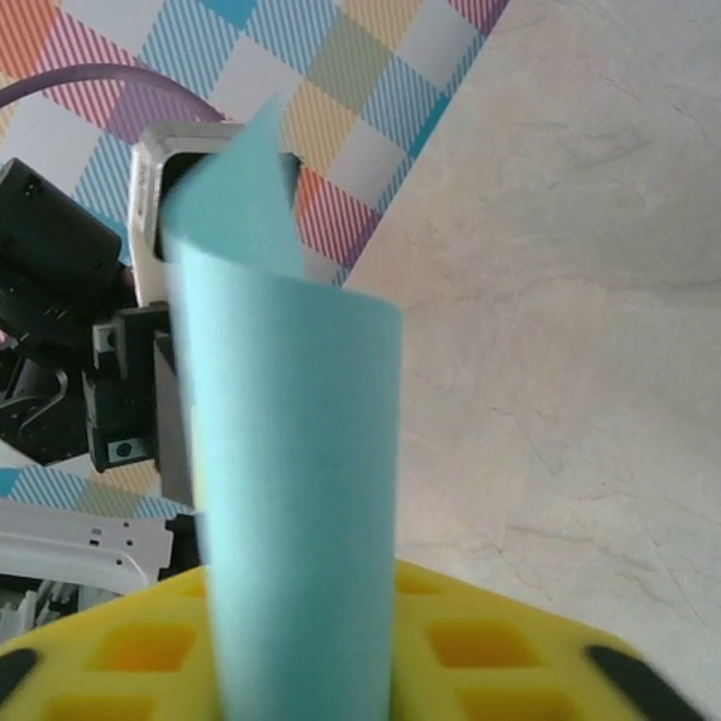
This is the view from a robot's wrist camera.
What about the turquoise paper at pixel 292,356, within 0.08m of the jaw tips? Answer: Yes.
